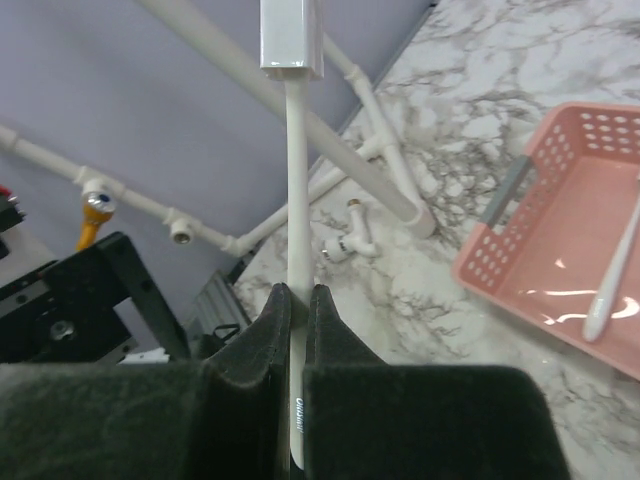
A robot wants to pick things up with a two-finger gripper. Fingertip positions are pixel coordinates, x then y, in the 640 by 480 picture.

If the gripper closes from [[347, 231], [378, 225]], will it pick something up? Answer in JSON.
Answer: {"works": true}

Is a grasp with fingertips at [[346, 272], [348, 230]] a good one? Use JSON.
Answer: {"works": true}

